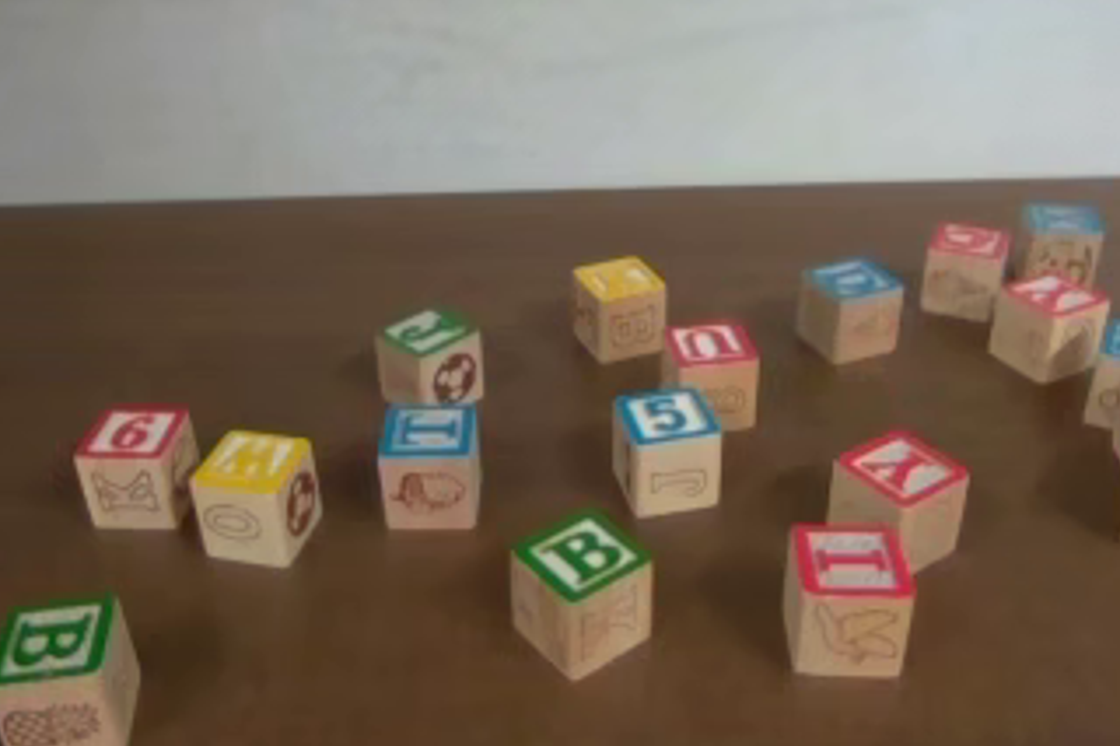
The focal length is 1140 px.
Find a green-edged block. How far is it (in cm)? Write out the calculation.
Position in the image: (579, 551)
Edge pixels: (540, 577), (620, 532)
Size in pixels = √((620 − 540)² + (577 − 532)²) = 92 px
Physical size ≈ 2.8 cm
Distance from the camera = focal length × physical size ÷ size in pixels = 1140 × 2.8 ÷ 92 = 34.7 cm
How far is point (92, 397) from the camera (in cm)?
46.2
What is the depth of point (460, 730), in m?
0.31
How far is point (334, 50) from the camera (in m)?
0.58
